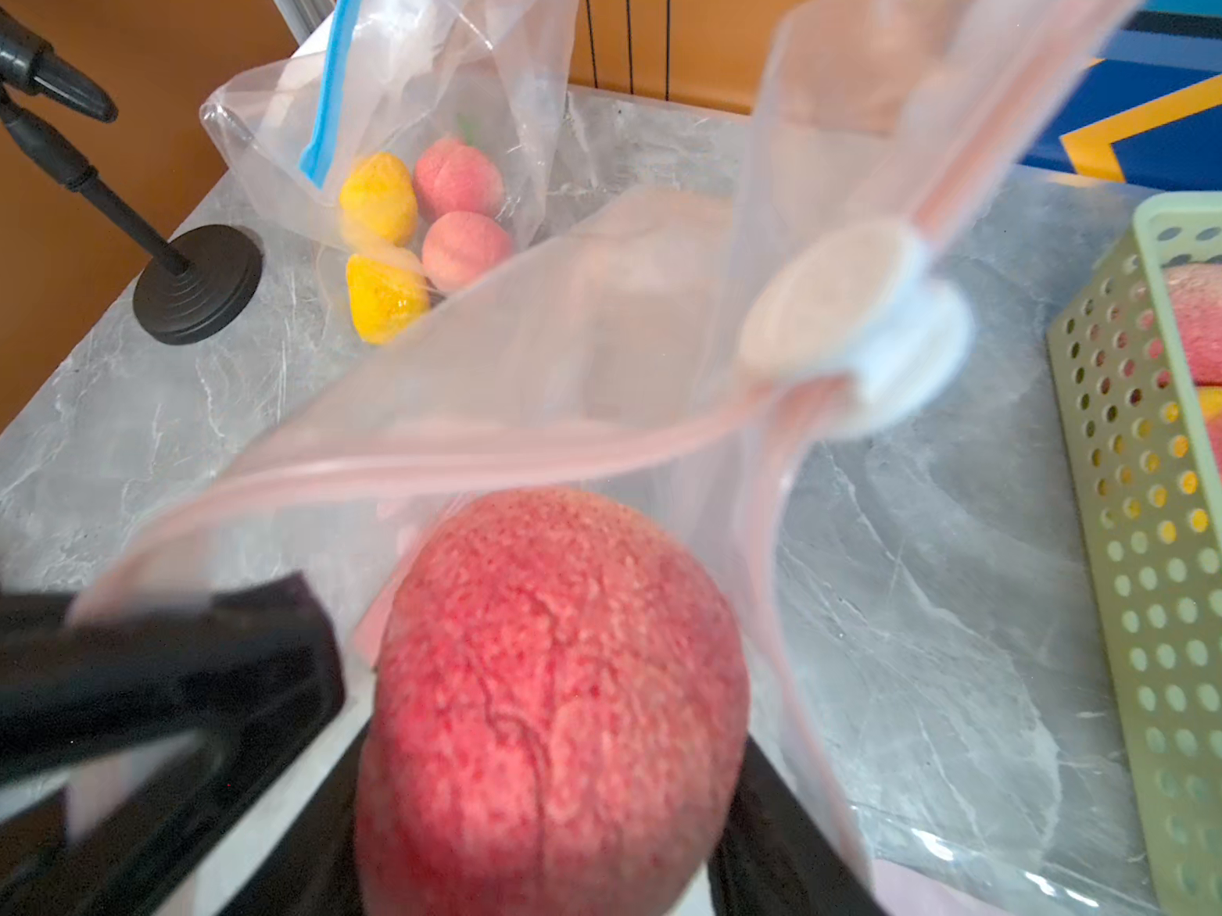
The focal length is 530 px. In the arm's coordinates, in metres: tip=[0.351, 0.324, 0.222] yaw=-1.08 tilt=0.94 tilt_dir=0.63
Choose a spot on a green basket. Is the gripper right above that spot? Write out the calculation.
Green basket: at (1172, 542)
Where the gripper would land: (557, 736)
Error right in the picture ≈ 0.230 m
Error up in the picture ≈ 0.065 m
Picture right, in the arm's axes = (cos(yaw), sin(yaw)) = (cos(-1.08), sin(-1.08)) = (0.471, -0.882)
Picture up, in the arm's axes = (-sin(yaw), cos(yaw)) = (0.882, 0.471)
Move = error right × picture right + error up × picture up = 0.230 × (0.471, -0.882) + 0.065 × (0.882, 0.471) = (0.166, -0.172) m
Target = tip + move = (0.351, 0.324) + (0.166, -0.172) = (0.517, 0.152) m
Length of the move = √(0.166² + (-0.172)²) = 0.239 m
Lined up (within 0.02 m)? 0.239 ≥ 0.02, so no
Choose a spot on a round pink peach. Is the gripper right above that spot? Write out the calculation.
Round pink peach: at (468, 243)
Where the gripper would land: (557, 736)
Error right in the picture ≈ -0.091 m
Error up in the picture ≈ 0.275 m
Picture right, in the arm's axes = (cos(yaw), sin(yaw)) = (cos(-1.08), sin(-1.08)) = (0.471, -0.882)
Picture up, in the arm's axes = (-sin(yaw), cos(yaw)) = (0.882, 0.471)
Move = error right × picture right + error up × picture up = -0.091 × (0.471, -0.882) + 0.275 × (0.882, 0.471) = (0.200, 0.210) m
Target = tip + move = (0.351, 0.324) + (0.200, 0.210) = (0.551, 0.534) m
Length of the move = √(0.200² + 0.210²) = 0.290 m
Lined up (within 0.02 m)? 0.290 ≥ 0.02, so no
